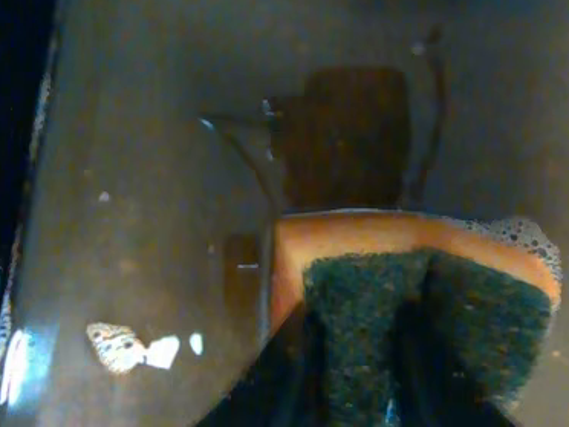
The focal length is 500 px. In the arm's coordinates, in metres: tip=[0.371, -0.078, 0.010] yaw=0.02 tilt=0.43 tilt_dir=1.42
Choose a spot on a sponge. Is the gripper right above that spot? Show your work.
Sponge: pixel (361, 260)
Where the gripper would land: (347, 301)
Offset right in the picture ~ 0.000 m
Offset up in the picture ~ 0.016 m
Picture right, in the arm's axes = (cos(yaw), sin(yaw)) = (cos(0.02), sin(0.02)) = (1.000, 0.020)
Picture up, in the arm's axes = (-sin(yaw), cos(yaw)) = (-0.020, 1.000)
Move = offset right * picture right + offset up * picture up = 0.000 * (1.000, 0.020) + 0.016 * (-0.020, 1.000) = (0.000, 0.016) m
New position = tip + move = (0.371, -0.078) + (0.000, 0.016) = (0.371, -0.062) m
Distance to move = sqrt(0.000**2 + 0.016**2) = 0.016 m
Lined up (within 0.02 m)? 0.016 < 0.02, so yes
